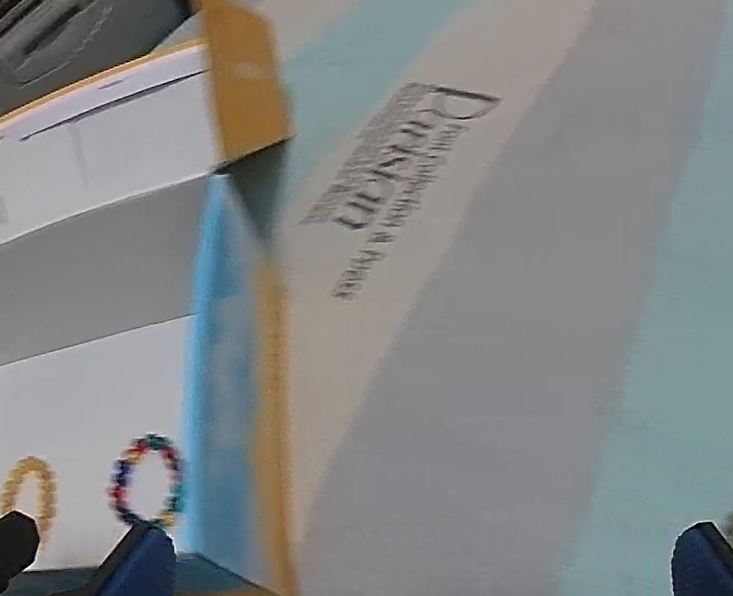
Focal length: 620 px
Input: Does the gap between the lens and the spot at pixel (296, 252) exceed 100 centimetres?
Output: No
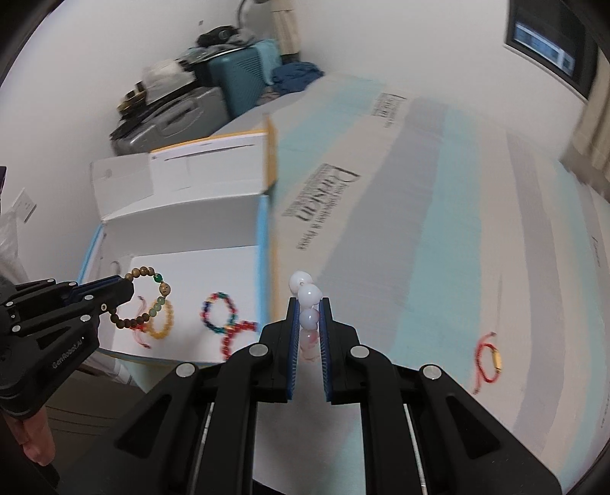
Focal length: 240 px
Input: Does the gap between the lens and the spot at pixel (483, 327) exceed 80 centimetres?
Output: No
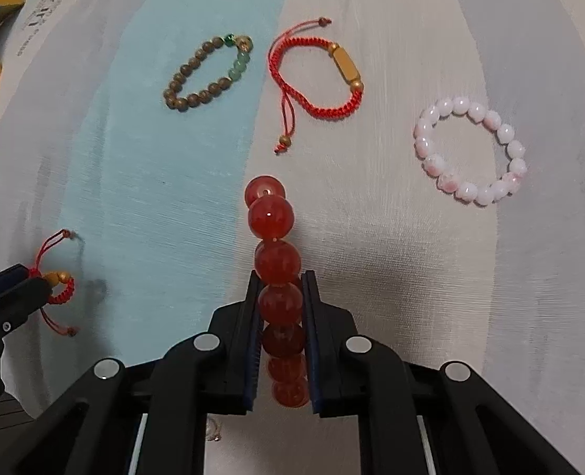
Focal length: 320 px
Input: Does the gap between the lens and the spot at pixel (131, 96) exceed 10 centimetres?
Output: Yes
